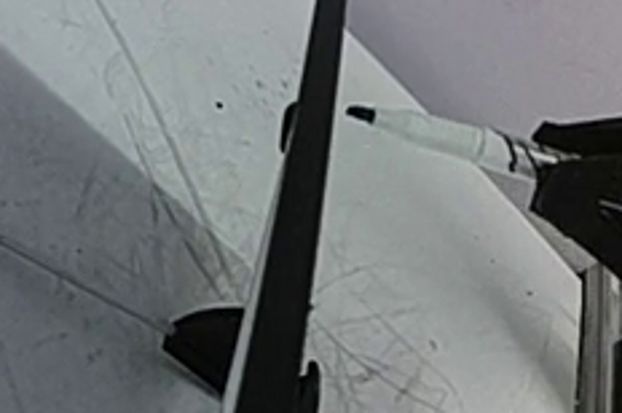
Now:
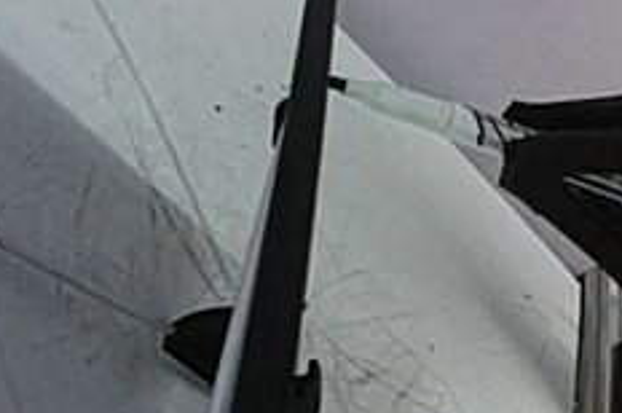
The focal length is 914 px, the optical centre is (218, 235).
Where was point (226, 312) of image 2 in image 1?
[232, 316]
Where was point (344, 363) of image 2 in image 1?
[346, 360]
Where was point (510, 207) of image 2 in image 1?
[512, 204]
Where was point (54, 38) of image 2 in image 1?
[55, 35]
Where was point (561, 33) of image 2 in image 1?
[563, 29]
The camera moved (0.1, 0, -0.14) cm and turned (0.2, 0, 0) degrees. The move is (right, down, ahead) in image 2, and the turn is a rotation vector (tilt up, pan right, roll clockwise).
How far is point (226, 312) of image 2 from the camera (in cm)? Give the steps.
Match in image 1: (232, 316)
Lens distortion: small
With the camera's turn undone = (232, 316) rotated by (-0.2, 0, 0) degrees = (232, 319)
Parallax in y = 319 - 312 = 7 px, too small to triangulate
Depth: about 39.8 cm
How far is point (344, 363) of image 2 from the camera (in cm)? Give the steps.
Match in image 1: (346, 360)
Lens distortion: small
With the camera's turn undone = (346, 360) rotated by (-0.2, 0, 0) degrees = (346, 363)
Parallax in x = 346 - 344 = 2 px, too small to triangulate
Depth: about 44.3 cm
